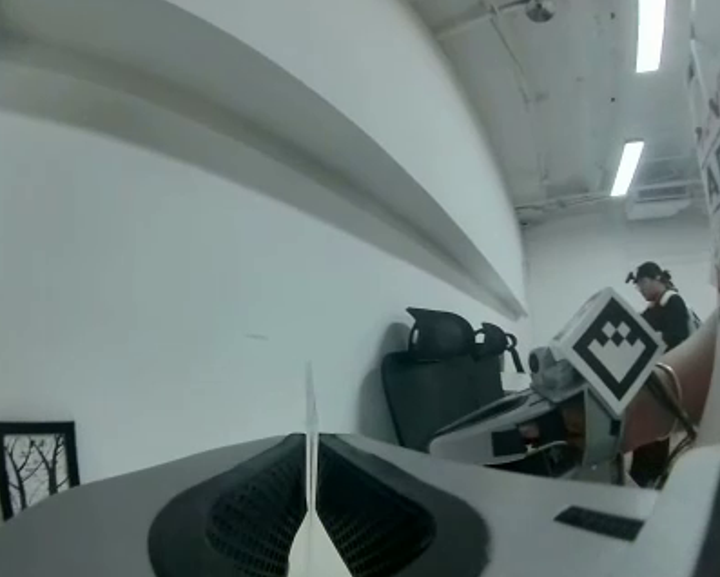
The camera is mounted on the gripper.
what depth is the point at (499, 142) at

2728 millimetres

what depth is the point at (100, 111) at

274 millimetres

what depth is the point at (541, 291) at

3990 millimetres

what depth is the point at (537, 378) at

222 millimetres

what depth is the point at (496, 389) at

1374 millimetres

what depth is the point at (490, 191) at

1979 millimetres

